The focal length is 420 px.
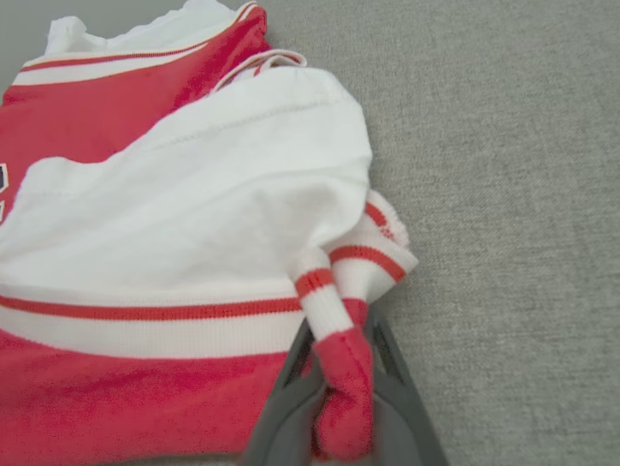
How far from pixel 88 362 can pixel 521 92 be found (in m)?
0.17

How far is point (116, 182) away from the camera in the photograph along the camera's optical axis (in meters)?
0.15

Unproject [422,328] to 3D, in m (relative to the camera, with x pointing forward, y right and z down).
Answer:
(0.110, 0.030, 0.026)

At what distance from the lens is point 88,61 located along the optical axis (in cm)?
25.2

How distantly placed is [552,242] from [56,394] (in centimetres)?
14.9

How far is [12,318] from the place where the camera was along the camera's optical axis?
0.13m

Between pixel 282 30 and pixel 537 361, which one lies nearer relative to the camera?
pixel 537 361

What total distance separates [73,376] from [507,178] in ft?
0.47

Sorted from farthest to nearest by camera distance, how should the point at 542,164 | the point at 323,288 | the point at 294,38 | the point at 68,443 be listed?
the point at 294,38 → the point at 542,164 → the point at 68,443 → the point at 323,288

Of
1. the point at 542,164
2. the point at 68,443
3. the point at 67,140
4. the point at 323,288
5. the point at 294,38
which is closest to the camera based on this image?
the point at 323,288

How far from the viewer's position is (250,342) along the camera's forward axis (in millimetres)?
109

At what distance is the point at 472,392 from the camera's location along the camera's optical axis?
3.77 inches

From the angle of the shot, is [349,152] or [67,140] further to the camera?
[67,140]

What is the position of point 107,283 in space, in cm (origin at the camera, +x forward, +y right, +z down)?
(12.6, -5.9, 1.5)

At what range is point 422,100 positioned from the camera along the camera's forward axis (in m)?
0.17

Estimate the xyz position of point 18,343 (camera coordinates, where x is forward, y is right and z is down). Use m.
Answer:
(0.129, -0.089, 0.034)

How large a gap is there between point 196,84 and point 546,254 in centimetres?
17.2

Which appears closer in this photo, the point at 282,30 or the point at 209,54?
the point at 209,54

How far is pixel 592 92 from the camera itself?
15.0 centimetres

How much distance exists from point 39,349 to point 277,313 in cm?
7.4

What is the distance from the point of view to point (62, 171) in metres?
0.17

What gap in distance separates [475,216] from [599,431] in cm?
6.7

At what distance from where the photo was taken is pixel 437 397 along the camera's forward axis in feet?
0.32
